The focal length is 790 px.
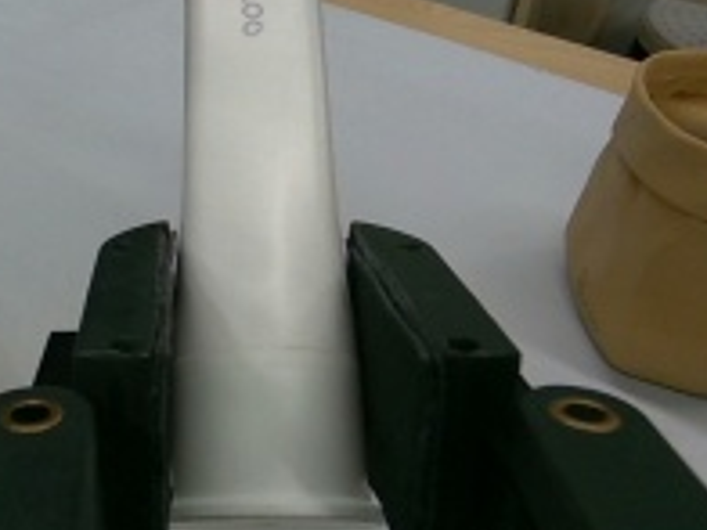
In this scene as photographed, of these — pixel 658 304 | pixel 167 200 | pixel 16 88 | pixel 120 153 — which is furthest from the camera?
pixel 16 88

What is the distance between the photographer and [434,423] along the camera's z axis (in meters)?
0.066

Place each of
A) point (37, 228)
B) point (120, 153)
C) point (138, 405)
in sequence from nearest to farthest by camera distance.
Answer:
point (138, 405), point (37, 228), point (120, 153)

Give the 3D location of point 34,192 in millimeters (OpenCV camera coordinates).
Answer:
(-127, -29, 296)

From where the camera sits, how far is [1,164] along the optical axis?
0.307 m

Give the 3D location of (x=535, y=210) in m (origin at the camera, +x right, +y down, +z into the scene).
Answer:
(0.069, -0.022, 0.328)

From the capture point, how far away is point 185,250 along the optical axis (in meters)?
0.081

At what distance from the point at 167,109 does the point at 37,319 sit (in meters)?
0.147

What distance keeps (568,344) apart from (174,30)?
0.277m

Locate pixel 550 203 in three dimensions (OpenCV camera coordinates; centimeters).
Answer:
(7.5, -2.5, 33.3)

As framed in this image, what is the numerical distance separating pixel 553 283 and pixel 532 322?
0.025 m

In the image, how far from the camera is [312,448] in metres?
0.076

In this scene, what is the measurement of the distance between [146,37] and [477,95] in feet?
0.583

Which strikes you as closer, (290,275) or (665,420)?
(290,275)

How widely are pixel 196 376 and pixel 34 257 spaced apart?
0.214 metres

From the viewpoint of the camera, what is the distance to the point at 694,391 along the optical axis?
0.256 meters

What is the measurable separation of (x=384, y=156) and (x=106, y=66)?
0.505 feet

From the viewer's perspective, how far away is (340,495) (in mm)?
76

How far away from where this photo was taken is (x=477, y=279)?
29.0 centimetres

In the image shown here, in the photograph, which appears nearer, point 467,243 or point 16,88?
point 467,243

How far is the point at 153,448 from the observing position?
6.2cm

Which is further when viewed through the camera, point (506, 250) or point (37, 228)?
point (506, 250)

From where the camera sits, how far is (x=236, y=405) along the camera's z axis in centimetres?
7.5
